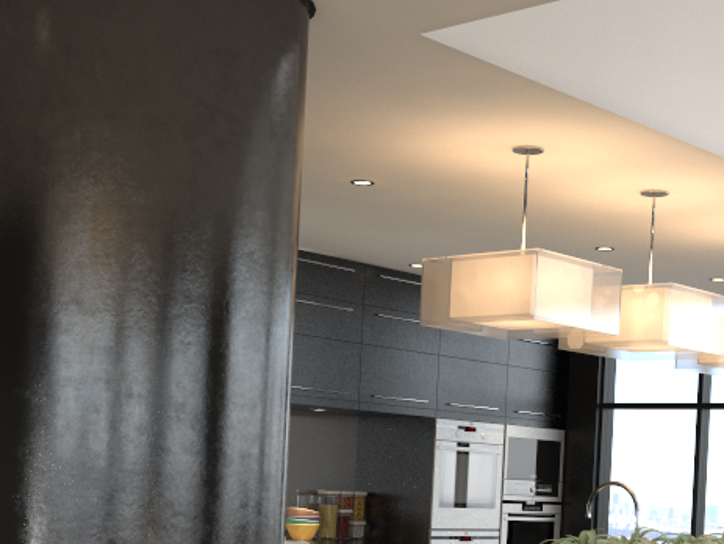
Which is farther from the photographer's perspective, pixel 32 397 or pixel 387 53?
pixel 387 53

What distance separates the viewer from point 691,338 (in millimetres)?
5678

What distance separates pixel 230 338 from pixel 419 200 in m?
3.00

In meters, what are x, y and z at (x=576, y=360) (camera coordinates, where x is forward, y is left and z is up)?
(9.82, -1.52, -0.63)

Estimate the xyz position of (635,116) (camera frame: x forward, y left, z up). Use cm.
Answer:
(492, -95, 53)

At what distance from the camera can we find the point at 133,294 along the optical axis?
352 centimetres

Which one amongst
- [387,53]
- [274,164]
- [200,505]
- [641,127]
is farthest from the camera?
[641,127]

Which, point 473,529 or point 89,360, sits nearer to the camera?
point 89,360

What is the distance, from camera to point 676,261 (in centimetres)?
778

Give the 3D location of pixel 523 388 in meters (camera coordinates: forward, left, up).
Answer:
(9.43, -1.10, -0.79)

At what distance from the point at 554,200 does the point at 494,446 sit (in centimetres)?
323

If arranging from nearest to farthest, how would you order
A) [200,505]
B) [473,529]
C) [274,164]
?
[200,505], [274,164], [473,529]

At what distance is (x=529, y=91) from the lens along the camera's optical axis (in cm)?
462

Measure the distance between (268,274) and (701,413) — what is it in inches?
238

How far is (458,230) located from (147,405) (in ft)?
12.7

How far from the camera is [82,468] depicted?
346 centimetres

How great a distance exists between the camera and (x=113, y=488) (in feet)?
11.3

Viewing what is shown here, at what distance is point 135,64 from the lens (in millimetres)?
3601

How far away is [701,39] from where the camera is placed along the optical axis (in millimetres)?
5264

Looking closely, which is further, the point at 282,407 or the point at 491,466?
the point at 491,466

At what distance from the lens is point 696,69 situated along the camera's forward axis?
17.2ft

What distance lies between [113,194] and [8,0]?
1.94 feet

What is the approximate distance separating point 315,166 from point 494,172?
2.45 ft
